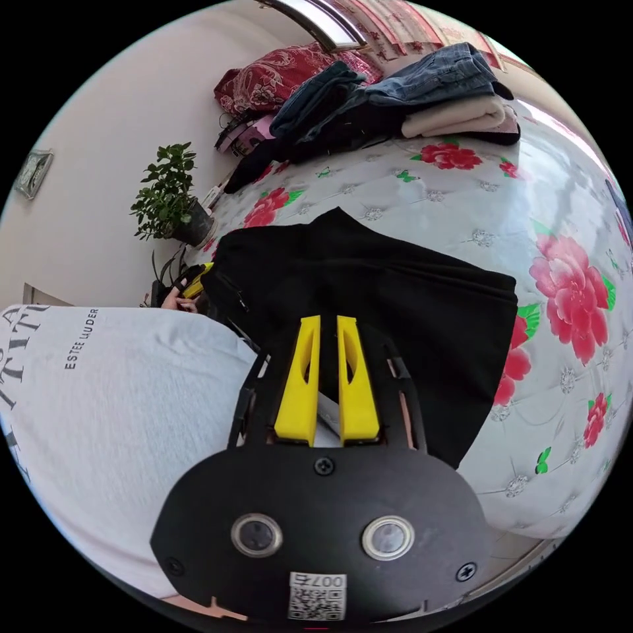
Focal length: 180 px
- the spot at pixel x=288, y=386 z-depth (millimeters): 75
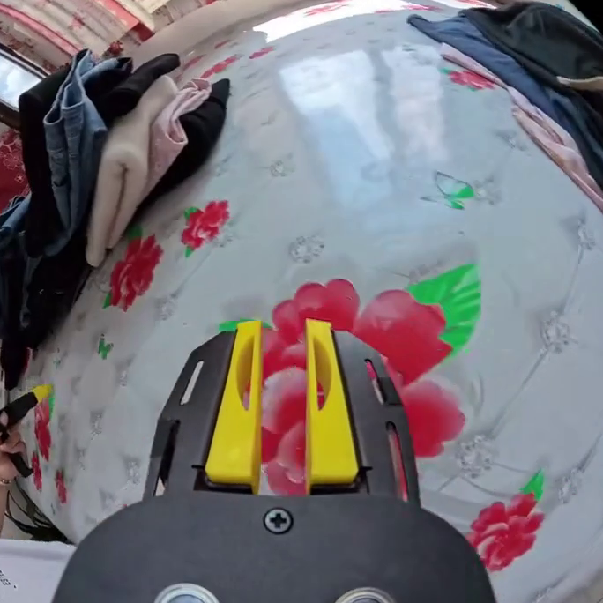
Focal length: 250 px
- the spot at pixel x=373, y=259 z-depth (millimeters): 210
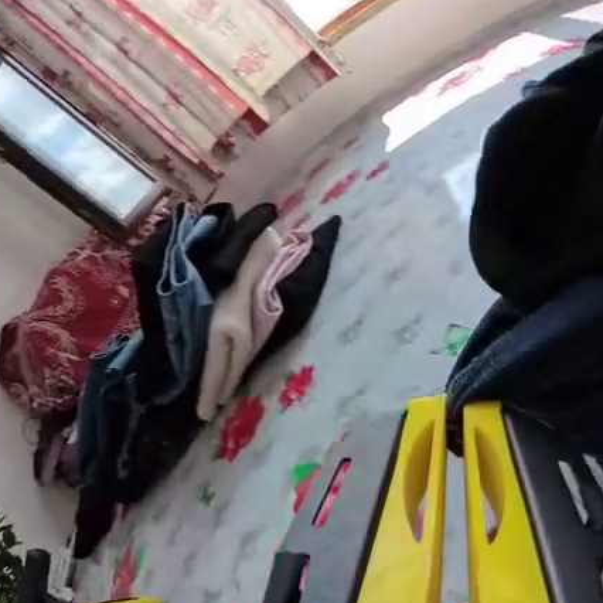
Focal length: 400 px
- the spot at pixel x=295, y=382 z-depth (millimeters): 633
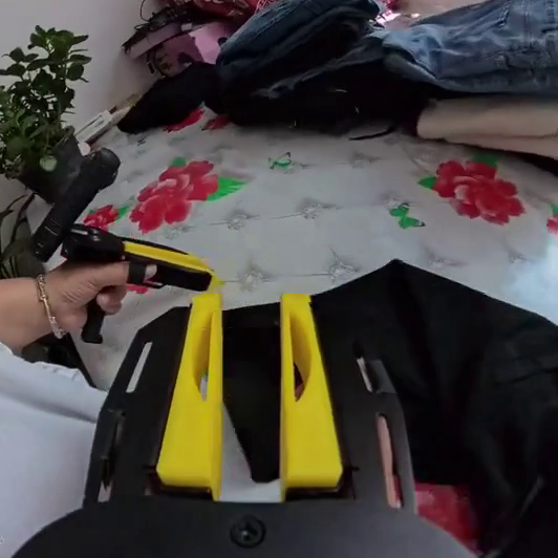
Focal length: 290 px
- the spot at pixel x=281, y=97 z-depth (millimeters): 502
